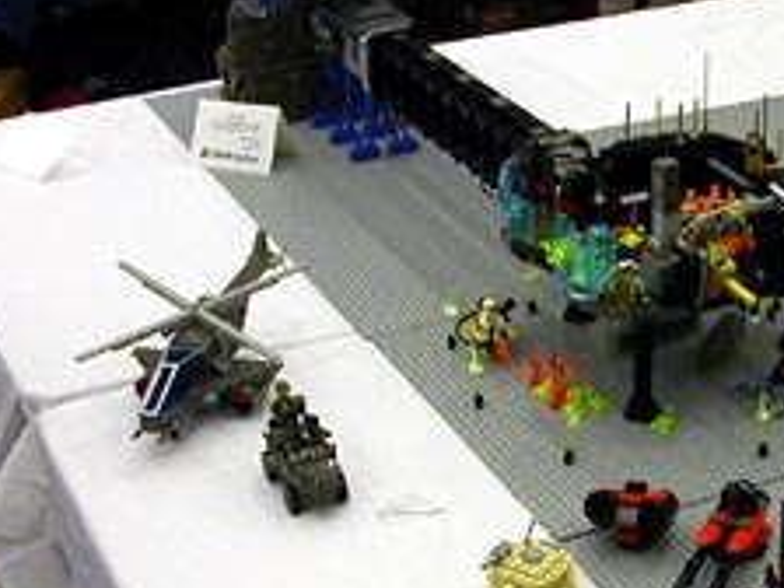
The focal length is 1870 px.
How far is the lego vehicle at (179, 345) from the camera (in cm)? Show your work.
Edge pixels: (76, 358), (280, 359)
True span ≈ 17.6 cm
Apparent span = sqrt((280 - 76)^2 + (359 - 358)^2) = 204 px
Distance = focal length * true span / apparent span = 1870 * 17.6 / 204 = 161.3 cm
